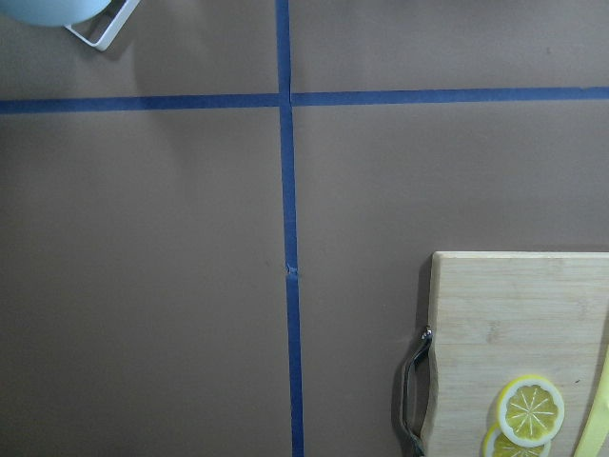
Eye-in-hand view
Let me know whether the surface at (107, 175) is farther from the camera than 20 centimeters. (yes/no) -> Yes
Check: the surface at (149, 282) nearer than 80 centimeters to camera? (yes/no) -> Yes
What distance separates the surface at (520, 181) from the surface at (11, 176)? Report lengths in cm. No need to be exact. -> 37
